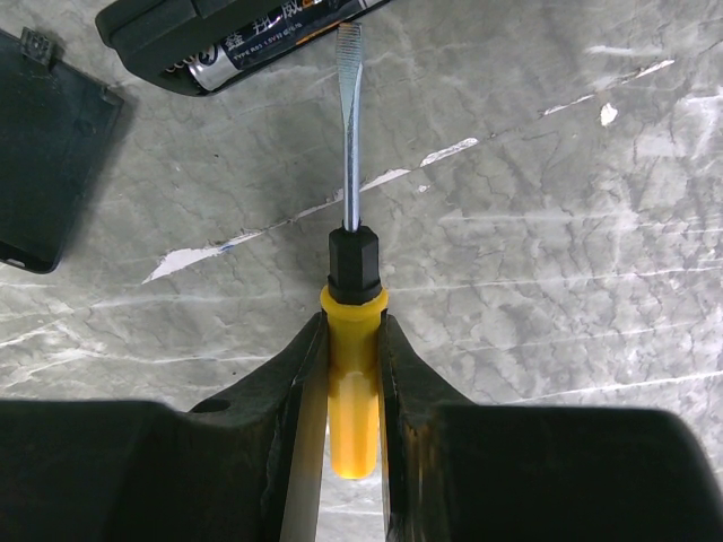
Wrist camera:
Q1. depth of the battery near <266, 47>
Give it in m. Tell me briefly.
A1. I'd say 0.094 m.

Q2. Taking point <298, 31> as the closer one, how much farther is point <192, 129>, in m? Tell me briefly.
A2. By about 0.023 m.

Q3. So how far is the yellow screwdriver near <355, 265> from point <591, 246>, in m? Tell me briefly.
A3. It's about 0.101 m.

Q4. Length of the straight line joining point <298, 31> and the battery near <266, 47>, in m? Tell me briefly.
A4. I get 0.008 m.

